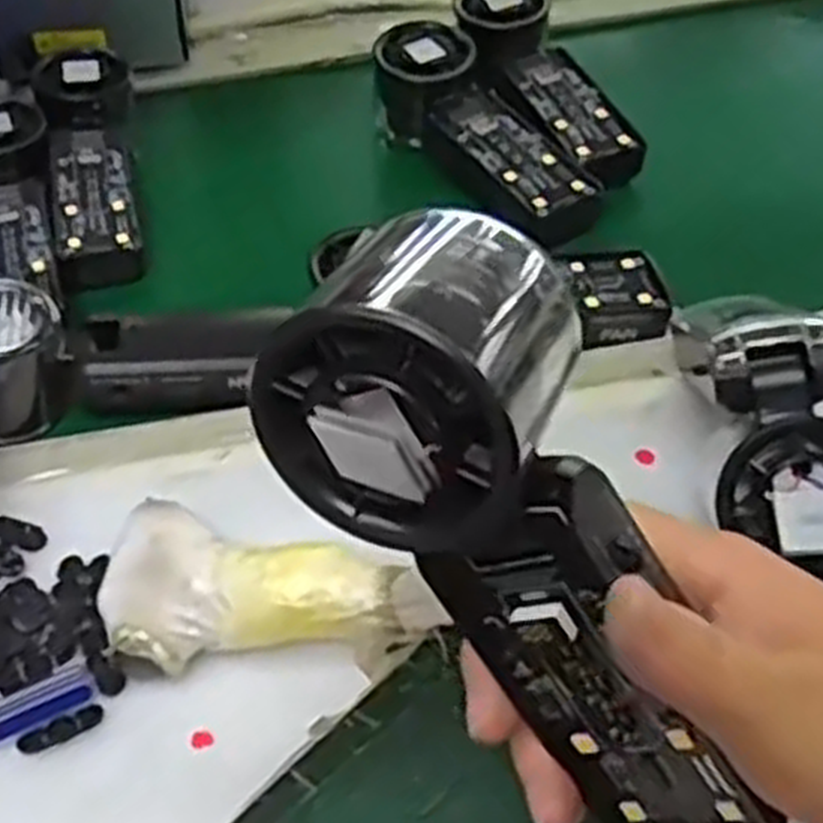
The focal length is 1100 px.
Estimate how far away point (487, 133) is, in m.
0.575
